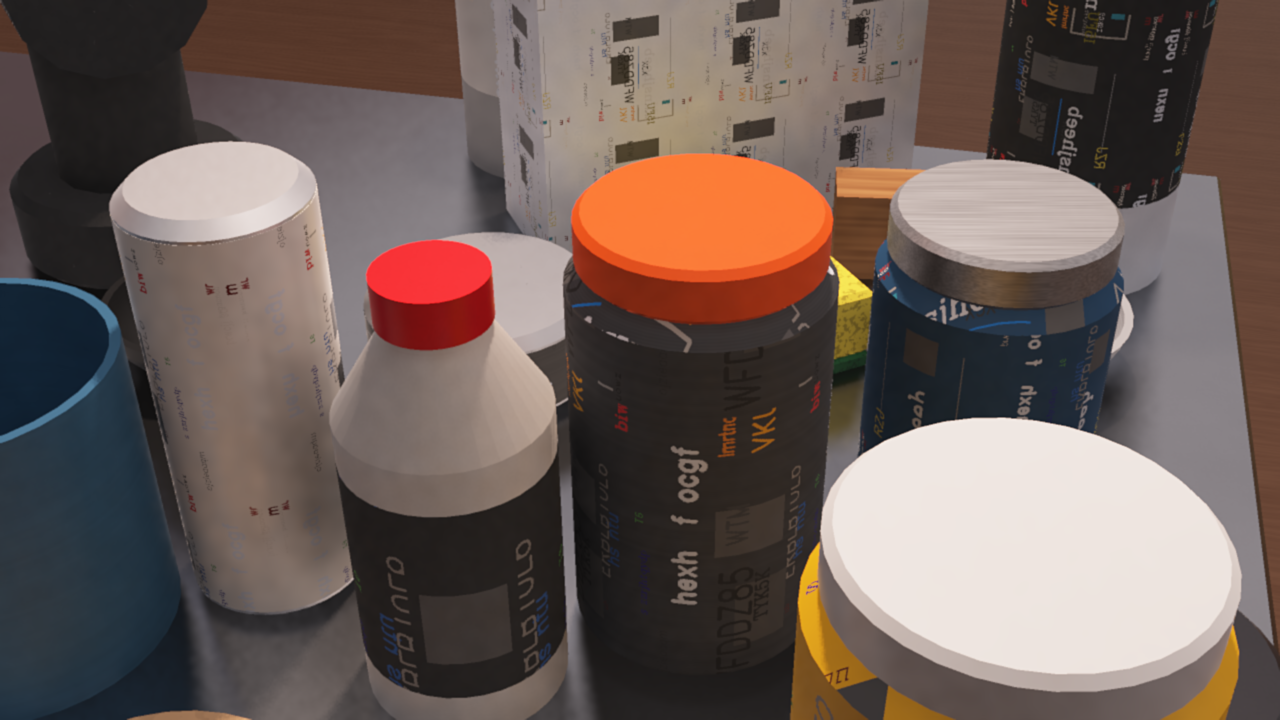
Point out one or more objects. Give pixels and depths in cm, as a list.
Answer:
- can (241,366): 39.3 cm
- jar (698,406): 36.6 cm

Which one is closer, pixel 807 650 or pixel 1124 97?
pixel 807 650

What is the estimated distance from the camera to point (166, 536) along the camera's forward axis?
1.449 feet

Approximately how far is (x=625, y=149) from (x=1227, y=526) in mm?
263

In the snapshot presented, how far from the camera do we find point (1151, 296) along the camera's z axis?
59.3 centimetres

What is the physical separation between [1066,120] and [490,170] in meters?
0.263

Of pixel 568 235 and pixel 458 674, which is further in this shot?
pixel 568 235

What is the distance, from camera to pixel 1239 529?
1.560ft

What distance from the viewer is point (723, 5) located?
1.884 feet

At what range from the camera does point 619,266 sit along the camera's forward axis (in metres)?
0.355

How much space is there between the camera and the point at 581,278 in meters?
0.372

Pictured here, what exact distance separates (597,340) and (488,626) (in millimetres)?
81

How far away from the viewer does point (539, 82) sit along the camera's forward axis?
0.565m

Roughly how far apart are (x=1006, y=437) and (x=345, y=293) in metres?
0.364

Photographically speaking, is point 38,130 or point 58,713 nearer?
point 58,713

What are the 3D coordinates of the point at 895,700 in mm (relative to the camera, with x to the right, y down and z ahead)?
(44, 59, 258)

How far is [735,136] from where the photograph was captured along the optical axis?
23.92 inches

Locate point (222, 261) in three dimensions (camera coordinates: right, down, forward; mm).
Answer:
(-105, -25, 376)
